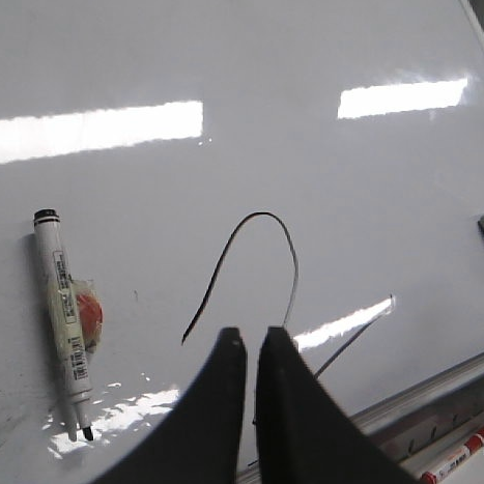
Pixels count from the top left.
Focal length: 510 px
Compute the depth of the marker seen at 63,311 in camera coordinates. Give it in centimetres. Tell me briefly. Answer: Relative to the camera, the marker seen at 63,311 sits at a depth of 30.1 centimetres.
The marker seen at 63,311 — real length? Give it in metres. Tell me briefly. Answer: Along its longest axis, the marker seen at 63,311 measures 0.138 metres.
